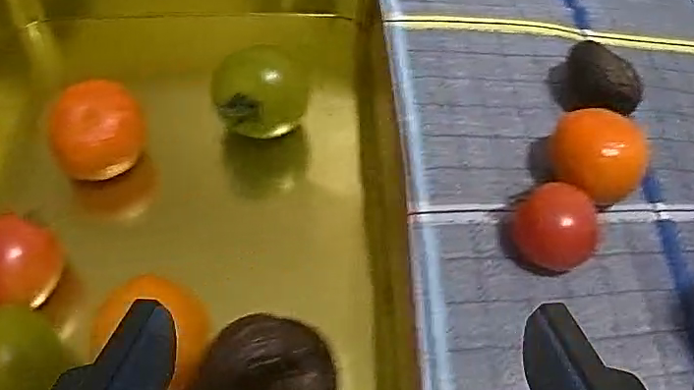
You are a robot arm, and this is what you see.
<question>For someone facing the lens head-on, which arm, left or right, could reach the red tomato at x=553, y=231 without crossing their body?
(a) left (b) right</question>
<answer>a</answer>
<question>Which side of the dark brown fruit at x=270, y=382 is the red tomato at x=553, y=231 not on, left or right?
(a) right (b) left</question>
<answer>b</answer>
